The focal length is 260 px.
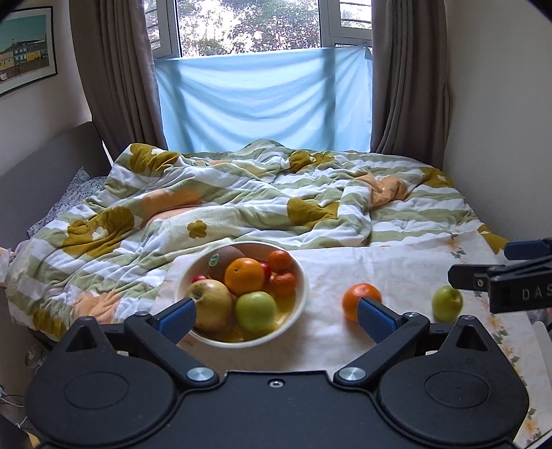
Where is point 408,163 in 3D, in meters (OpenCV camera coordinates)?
(0.662, -0.391, 1.120)

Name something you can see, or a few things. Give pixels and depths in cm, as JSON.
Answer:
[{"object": "loose green apple", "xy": [447, 303], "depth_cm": 28.7}, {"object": "rumpled striped quilt", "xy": [242, 193], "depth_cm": 92.6}, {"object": "white cloth", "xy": [345, 338], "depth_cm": 30.9}, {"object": "cream bowl", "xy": [299, 299], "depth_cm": 33.8}]

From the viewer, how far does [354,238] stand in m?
0.654

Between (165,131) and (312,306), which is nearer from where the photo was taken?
(312,306)

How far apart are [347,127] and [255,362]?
146.1 centimetres

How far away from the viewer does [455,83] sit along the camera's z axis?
0.874 meters

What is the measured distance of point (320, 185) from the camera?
98.5 cm

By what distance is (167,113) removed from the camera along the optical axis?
52.77 inches

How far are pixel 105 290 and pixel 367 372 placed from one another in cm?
79.7

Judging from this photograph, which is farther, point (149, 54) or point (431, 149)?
point (431, 149)

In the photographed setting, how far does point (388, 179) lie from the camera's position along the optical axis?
0.941 metres

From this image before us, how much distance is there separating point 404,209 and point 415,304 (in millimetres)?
605

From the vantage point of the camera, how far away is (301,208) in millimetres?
792

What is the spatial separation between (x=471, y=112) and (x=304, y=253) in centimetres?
112.2

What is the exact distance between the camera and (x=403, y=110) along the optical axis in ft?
3.700

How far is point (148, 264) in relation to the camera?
0.699m

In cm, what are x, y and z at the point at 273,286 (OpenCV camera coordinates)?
(-0.3, 6.2, 35.5)

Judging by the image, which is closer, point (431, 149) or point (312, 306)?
point (312, 306)
